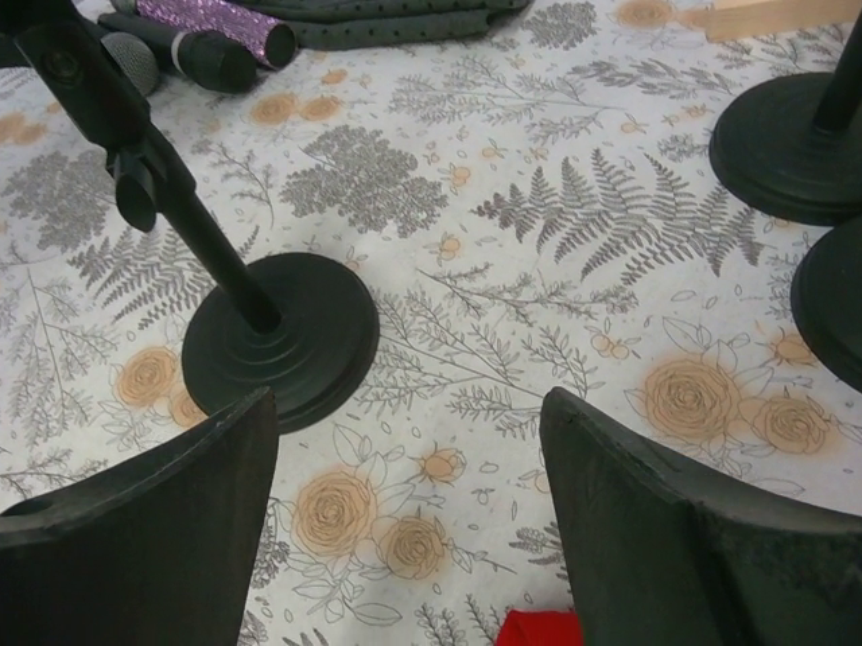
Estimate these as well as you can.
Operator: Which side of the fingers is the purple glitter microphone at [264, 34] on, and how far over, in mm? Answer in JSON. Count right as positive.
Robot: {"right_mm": -116}
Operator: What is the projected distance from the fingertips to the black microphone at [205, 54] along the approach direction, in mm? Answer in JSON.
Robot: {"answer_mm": 372}
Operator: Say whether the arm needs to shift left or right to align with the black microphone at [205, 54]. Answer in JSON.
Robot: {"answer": "left"}
